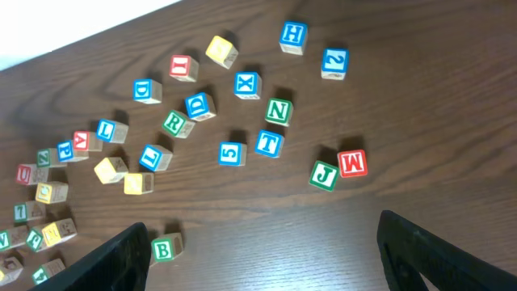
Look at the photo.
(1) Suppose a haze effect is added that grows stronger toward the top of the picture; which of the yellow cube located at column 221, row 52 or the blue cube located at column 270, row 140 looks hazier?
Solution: the yellow cube
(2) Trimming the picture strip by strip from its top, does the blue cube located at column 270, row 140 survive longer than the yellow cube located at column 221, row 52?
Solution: yes
